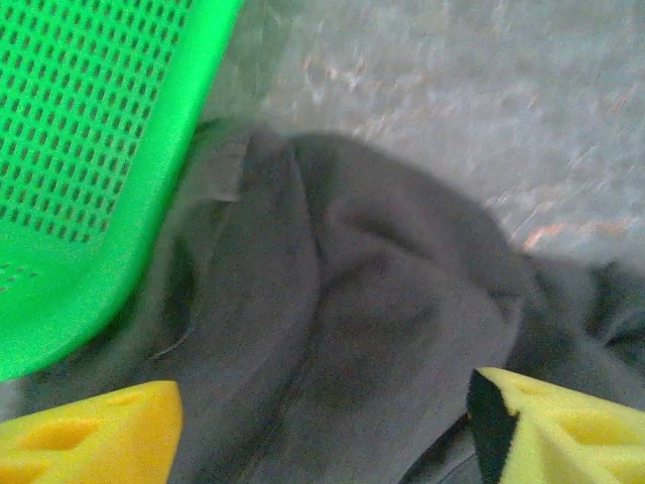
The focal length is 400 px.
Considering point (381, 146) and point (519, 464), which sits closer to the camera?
point (519, 464)

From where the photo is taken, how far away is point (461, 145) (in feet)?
0.87

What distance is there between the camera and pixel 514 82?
0.885 ft

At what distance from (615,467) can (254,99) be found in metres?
0.24

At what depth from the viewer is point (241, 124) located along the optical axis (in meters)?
0.23

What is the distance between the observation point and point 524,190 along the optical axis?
271 mm

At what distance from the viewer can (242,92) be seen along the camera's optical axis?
0.24 meters

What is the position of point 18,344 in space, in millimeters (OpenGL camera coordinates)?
(-106, -36, -139)

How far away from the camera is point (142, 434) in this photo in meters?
0.08

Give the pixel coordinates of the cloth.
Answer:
(353, 323)

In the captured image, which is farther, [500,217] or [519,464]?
[500,217]

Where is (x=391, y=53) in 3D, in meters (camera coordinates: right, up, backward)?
(0.048, 0.123, -0.257)

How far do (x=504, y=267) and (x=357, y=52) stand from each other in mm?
170

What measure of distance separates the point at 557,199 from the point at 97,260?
0.928 feet

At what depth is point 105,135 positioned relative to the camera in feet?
0.75

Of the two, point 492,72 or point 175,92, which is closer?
point 175,92

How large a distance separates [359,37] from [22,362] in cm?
24.7

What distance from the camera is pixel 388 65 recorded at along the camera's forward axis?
10.12 inches
